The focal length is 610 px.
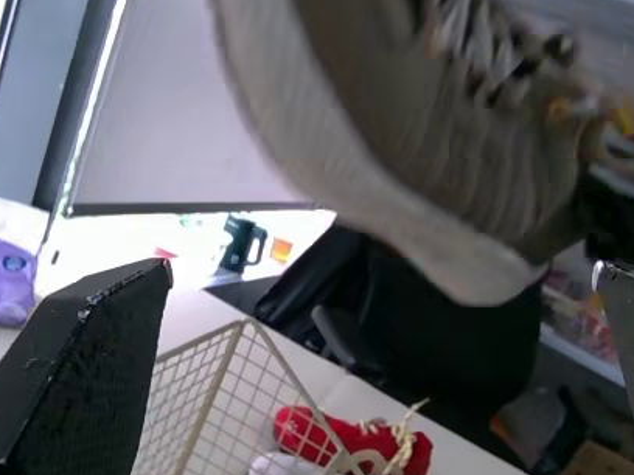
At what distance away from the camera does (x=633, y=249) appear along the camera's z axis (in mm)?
316

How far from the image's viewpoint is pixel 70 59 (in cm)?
105.4

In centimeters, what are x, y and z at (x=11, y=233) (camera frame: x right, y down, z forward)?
(-32.9, -0.5, 66.1)

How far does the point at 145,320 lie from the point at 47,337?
2.2 cm

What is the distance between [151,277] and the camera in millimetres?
93

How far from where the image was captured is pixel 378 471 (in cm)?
58.7

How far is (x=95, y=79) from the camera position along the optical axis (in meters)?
1.035

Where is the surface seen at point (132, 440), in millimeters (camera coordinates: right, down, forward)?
(-26, 29, 87)

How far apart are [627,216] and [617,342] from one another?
23.9 centimetres

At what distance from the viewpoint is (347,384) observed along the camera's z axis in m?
0.801

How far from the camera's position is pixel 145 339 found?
0.301 feet

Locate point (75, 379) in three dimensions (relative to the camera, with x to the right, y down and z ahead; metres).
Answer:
(-0.027, 0.016, 0.069)

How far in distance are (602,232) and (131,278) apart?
28.3cm

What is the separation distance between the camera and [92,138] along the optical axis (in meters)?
1.091

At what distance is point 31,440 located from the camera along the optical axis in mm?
61
